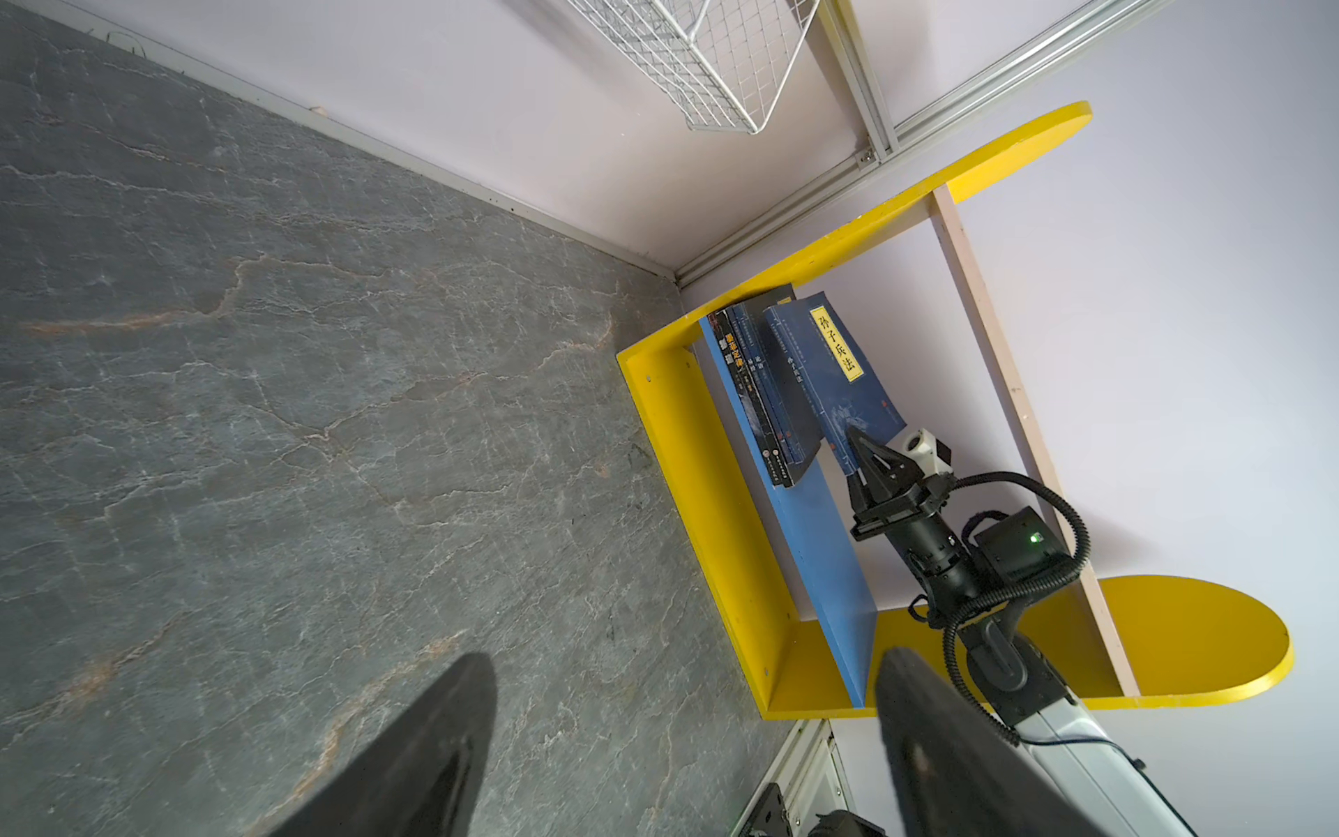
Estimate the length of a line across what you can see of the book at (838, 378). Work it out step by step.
Real size ~ 16.2 cm
Opposite edges: (797, 300), (867, 433)
Apparent size = sqrt((867 - 797)**2 + (433 - 300)**2) = 150 px
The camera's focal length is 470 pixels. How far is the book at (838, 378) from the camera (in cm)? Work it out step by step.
Depth = focal length * real size / apparent size = 470 * 16.2 / 150 = 50.8 cm
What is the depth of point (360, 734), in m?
0.294
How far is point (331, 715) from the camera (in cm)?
28.5
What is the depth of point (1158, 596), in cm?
52.0
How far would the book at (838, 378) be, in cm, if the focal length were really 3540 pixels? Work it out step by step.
Depth = focal length * real size / apparent size = 3540 * 16.2 / 150 = 382.3 cm
